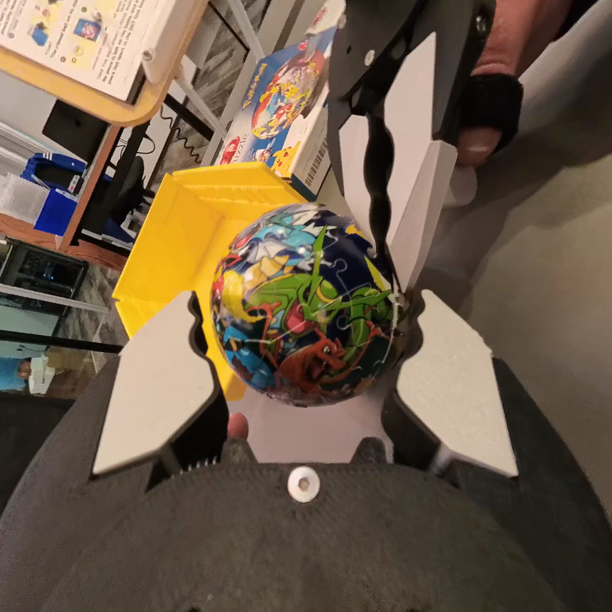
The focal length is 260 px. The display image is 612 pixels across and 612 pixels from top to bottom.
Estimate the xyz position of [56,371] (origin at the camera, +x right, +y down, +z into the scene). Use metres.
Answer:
(-2.882, 0.753, 2.967)

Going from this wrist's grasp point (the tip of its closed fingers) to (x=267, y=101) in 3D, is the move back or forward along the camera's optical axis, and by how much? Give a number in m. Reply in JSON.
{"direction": "forward", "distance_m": 0.205}

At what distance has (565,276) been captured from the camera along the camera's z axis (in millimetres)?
150

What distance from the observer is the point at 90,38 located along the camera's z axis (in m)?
0.305

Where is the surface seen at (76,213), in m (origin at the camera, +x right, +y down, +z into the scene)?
(-1.124, -0.455, 1.257)

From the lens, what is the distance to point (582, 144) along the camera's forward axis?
0.531ft

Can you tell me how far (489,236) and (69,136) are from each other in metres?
2.007

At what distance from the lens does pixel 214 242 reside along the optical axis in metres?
0.449

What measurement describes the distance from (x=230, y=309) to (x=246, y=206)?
244 millimetres

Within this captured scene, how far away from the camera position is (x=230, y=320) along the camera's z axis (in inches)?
5.01

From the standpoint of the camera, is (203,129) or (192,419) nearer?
(192,419)

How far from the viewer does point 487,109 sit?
0.113m

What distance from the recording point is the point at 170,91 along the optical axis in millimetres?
3776

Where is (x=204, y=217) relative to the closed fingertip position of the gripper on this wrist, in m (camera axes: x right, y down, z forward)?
(-0.174, -0.141, 0.298)

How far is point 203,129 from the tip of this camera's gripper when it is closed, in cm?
224.6

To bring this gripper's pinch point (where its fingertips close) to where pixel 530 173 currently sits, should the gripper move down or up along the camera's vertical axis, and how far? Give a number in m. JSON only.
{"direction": "up", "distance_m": 0.080}

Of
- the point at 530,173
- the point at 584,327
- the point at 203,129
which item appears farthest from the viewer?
the point at 203,129

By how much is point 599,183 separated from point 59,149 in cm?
480.4

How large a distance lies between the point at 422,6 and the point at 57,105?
195.3 centimetres

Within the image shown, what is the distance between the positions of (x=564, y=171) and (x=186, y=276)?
480 mm

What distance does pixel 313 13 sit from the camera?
0.454 metres

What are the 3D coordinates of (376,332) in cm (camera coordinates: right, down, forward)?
(3.5, 1.3, 12.5)

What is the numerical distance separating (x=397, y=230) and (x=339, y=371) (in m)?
0.072

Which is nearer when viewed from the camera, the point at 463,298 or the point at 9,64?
the point at 463,298

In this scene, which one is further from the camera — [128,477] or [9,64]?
[9,64]

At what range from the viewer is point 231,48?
3.266 meters

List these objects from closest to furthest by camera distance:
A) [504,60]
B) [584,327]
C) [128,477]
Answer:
1. [128,477]
2. [504,60]
3. [584,327]
